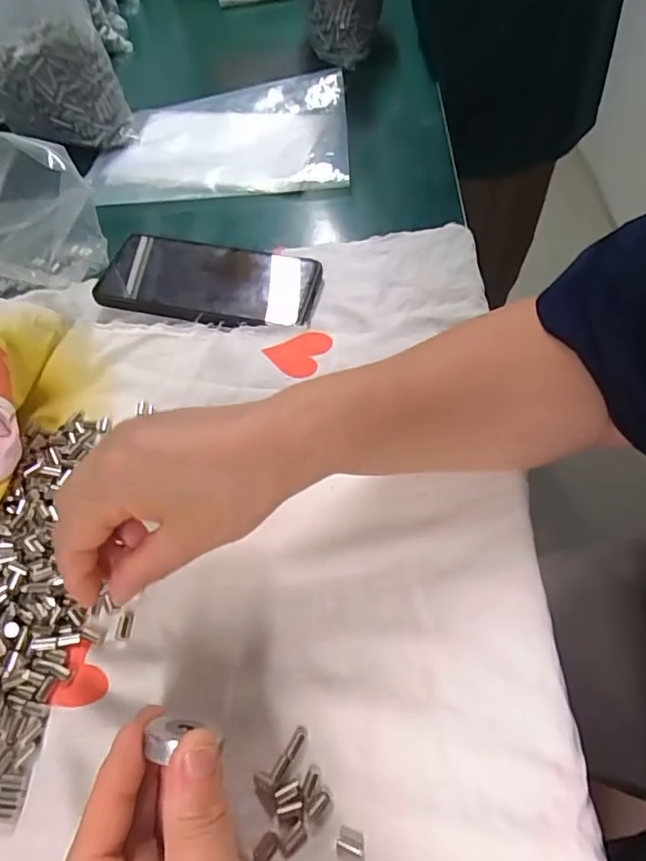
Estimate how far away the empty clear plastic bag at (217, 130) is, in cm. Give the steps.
Edge pixels: (85, 177), (348, 148)
Real span ≈ 26.6 cm
Span in pixels = √((348 − 85)² + (177 − 148)²) = 265 px
Focal length ≈ 560 px
Distance = focal length × real span / span in pixels = 560 × 26.6 / 265 = 56.2 cm
